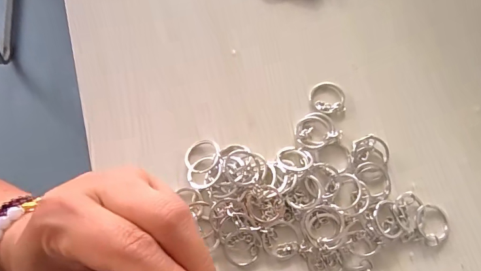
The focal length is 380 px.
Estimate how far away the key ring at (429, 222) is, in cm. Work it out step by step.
Edge pixels: (432, 204), (432, 246)
True span ≈ 2.8 cm
Span in the image = 246 - 204 = 42 px
Depth = focal length · true span / span in the image = 380 · 2.8 / 42 = 25.3 cm
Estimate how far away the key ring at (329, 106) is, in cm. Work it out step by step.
Edge pixels: (308, 98), (345, 98)
True span ≈ 2.6 cm
Span in the image = 345 - 308 = 37 px
Depth = focal length · true span / span in the image = 380 · 2.6 / 37 = 26.7 cm
